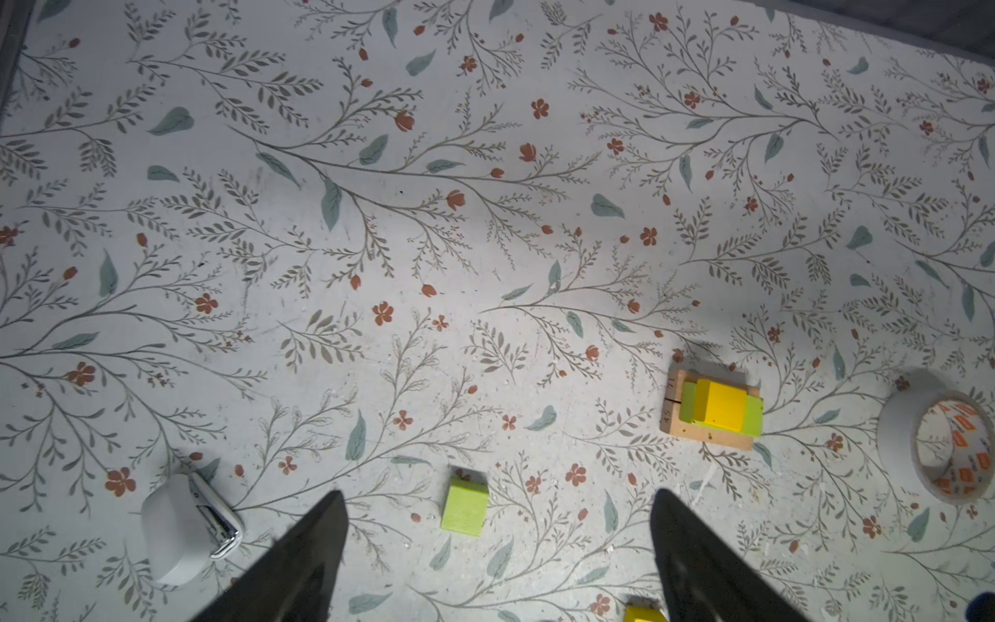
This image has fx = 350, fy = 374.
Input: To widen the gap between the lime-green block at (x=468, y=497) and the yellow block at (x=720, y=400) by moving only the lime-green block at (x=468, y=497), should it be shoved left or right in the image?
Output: Left
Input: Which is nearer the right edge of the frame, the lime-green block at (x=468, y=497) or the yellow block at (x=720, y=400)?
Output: The yellow block
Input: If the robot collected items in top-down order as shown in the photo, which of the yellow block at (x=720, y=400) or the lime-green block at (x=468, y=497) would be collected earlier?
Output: The yellow block
